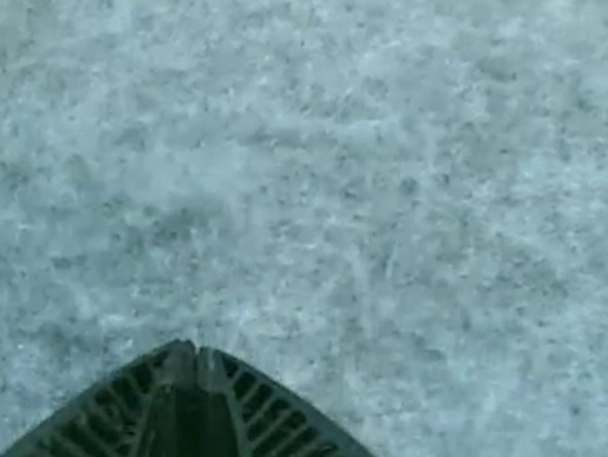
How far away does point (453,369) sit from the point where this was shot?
133 mm
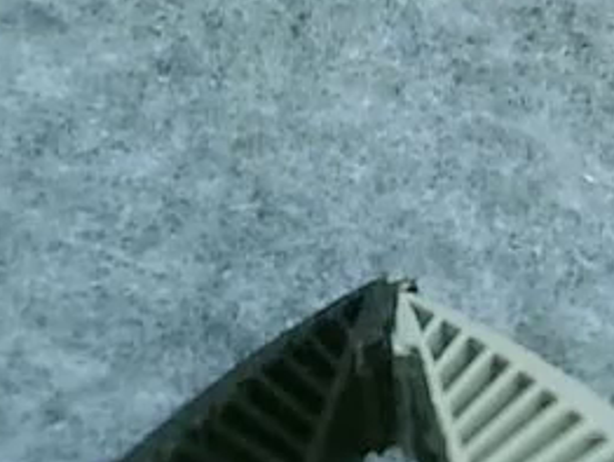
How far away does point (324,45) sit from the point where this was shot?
131 mm
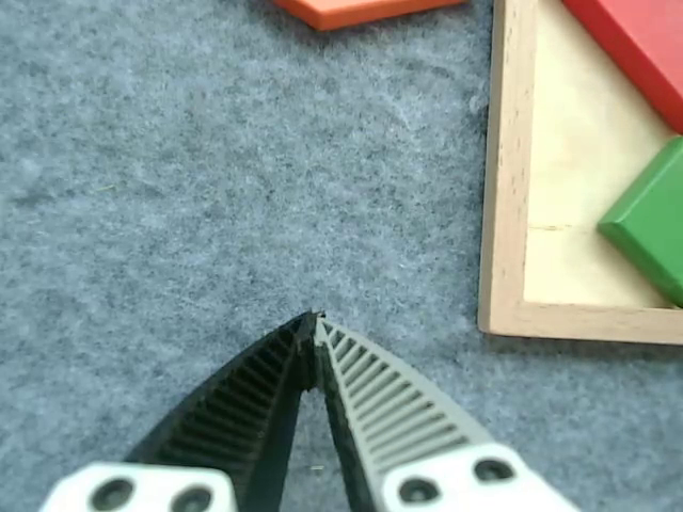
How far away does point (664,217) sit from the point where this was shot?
130 mm
